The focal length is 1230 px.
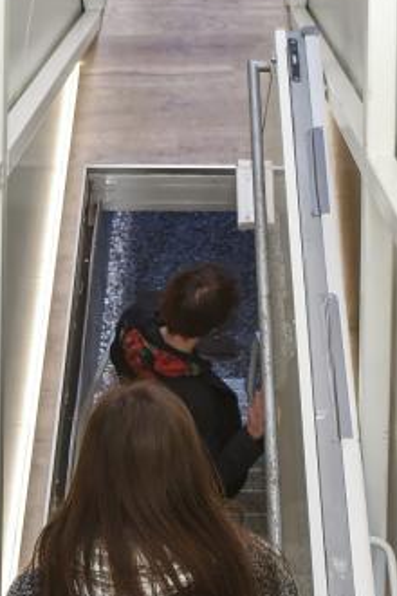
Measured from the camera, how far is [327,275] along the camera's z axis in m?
2.26

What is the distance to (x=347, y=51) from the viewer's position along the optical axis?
10.3ft

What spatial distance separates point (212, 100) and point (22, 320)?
125cm

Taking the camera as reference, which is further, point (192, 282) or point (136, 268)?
point (136, 268)

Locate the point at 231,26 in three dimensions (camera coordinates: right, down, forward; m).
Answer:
(0.12, -0.96, 4.32)

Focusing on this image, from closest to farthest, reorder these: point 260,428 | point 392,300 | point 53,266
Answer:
1. point 392,300
2. point 260,428
3. point 53,266

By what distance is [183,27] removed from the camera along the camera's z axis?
4331mm

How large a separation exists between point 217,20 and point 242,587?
2.92 metres

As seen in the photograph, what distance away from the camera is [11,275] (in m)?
3.01

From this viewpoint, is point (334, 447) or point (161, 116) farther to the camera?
point (161, 116)

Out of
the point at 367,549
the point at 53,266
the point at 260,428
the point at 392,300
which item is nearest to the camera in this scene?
the point at 367,549

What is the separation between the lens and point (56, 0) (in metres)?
3.59

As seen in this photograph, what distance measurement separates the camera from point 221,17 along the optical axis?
14.2 feet

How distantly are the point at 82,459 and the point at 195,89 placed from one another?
264 cm

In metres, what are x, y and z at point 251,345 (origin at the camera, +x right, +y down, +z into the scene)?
(0.17, 0.15, 3.94)

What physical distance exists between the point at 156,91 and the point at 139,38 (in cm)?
24

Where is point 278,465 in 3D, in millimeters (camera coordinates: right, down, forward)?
(161, 334, 2520)

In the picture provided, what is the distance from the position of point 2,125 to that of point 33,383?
48.7 inches

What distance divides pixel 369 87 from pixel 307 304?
515 millimetres

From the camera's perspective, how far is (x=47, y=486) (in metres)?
3.37

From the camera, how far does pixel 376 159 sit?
8.04ft

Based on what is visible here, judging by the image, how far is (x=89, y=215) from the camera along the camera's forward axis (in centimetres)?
407

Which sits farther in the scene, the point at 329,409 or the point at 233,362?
the point at 233,362
